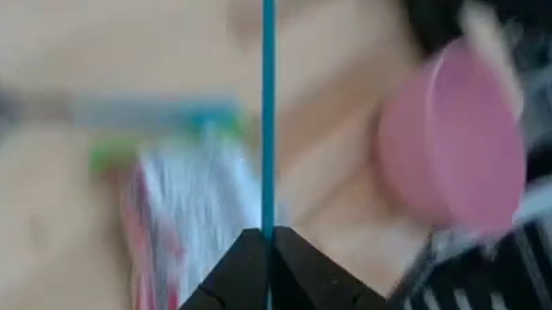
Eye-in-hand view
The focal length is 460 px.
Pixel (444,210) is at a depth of 35.2 cm.
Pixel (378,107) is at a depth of 42.0 cm.
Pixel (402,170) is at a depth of 36.7 cm.
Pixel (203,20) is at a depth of 30.6 cm.
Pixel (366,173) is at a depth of 39.7 cm.
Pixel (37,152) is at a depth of 22.3 cm.
